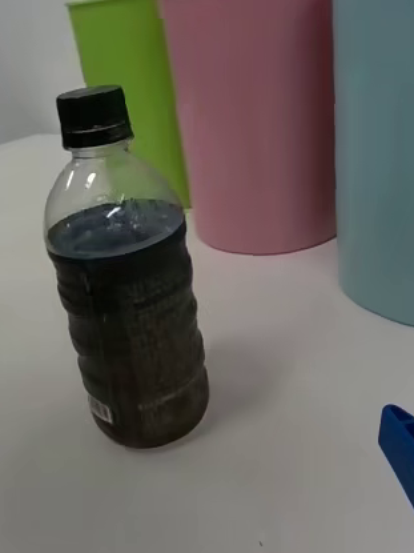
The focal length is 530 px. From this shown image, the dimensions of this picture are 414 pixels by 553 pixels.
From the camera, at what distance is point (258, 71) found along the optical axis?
39.2 cm

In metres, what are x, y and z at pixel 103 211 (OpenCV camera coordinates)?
(-0.045, -0.029, 0.228)

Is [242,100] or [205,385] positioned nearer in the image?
[205,385]

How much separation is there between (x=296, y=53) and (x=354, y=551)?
0.33m

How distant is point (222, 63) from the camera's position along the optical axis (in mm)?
395

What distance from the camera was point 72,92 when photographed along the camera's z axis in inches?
8.93

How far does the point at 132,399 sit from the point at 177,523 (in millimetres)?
62

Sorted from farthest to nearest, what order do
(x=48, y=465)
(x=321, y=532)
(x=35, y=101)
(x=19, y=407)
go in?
(x=35, y=101)
(x=19, y=407)
(x=48, y=465)
(x=321, y=532)

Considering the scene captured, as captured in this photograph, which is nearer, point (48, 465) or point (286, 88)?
point (48, 465)

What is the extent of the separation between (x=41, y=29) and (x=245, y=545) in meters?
0.90

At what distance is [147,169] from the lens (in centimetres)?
24.1

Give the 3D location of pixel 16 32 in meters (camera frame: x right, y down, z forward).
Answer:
(-0.355, -0.455, 0.956)

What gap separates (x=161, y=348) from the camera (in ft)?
0.84

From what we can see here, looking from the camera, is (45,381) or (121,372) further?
(45,381)

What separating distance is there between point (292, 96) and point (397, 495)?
28.8 cm

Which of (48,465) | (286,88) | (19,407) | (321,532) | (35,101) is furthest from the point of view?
(35,101)

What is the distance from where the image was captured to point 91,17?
495 mm

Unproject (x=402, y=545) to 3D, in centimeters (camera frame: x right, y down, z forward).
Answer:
(8.3, 11.4, 22.3)

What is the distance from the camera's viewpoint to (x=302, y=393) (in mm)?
310

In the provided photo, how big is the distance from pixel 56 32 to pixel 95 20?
0.42 m

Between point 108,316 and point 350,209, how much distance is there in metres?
0.20

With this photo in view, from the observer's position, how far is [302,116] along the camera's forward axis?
0.41 meters

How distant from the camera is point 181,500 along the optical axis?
25.4 centimetres
